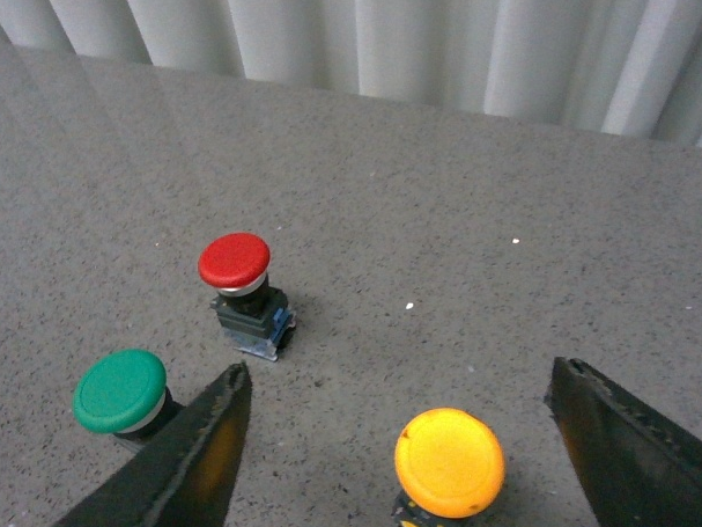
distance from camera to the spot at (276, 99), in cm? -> about 53.8cm
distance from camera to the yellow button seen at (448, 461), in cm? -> about 16.2cm
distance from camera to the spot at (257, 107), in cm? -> about 52.7cm
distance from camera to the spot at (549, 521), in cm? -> about 21.4cm
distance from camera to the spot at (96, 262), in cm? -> about 36.0cm
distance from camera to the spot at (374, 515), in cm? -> about 22.1cm
